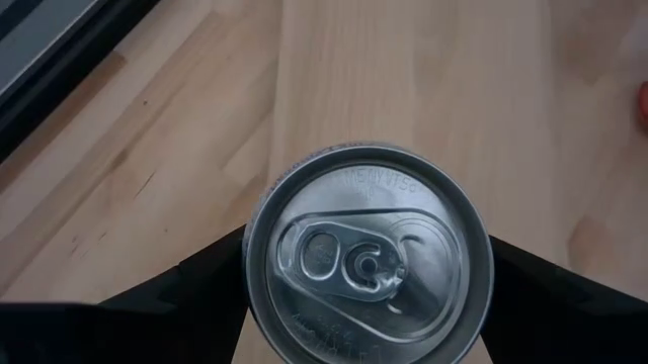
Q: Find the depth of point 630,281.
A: About 25.6 cm from the camera.
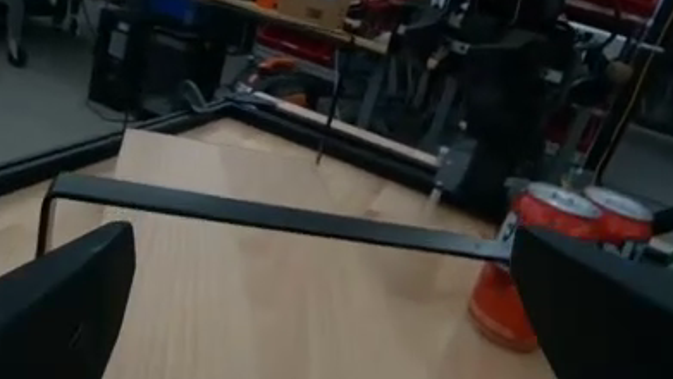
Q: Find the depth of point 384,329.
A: About 35.6 cm from the camera.
